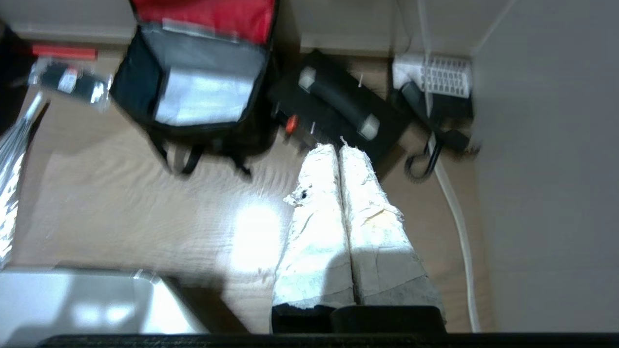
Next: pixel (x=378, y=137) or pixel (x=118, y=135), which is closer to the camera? pixel (x=378, y=137)
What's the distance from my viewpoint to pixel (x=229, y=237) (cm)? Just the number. 70.2
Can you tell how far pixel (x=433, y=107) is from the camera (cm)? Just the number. 75.3
